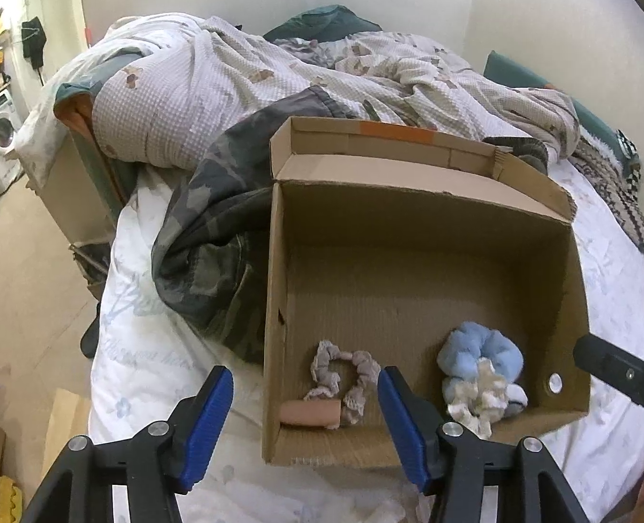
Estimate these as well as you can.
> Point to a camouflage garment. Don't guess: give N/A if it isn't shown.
(209,265)
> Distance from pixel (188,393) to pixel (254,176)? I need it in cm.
25.6
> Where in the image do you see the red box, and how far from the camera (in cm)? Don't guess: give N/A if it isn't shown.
N/A
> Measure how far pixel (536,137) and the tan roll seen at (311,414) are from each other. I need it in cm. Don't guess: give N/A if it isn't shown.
90.8
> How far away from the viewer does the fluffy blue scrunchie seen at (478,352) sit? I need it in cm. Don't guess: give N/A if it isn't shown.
23.3
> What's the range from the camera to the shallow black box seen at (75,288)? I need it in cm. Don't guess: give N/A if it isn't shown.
N/A
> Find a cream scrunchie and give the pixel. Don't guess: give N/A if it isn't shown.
(475,398)
